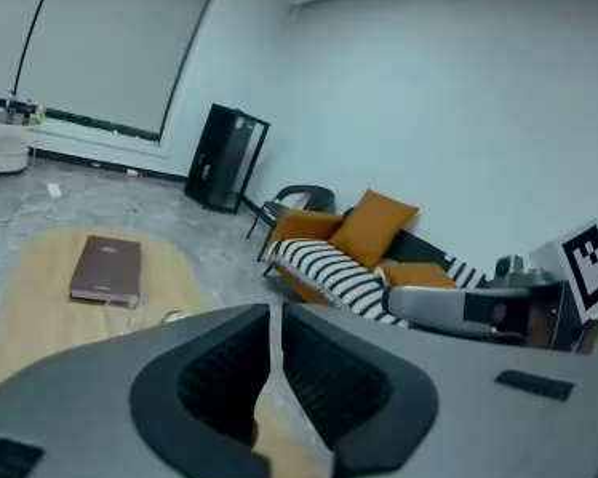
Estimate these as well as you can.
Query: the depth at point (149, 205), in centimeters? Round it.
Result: Roughly 207 centimeters.
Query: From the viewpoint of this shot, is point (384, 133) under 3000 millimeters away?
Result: Yes.
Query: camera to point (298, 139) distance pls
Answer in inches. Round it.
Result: Roughly 102 inches.
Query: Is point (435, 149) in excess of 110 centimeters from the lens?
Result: Yes.
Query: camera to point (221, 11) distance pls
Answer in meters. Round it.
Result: Roughly 2.10 meters.
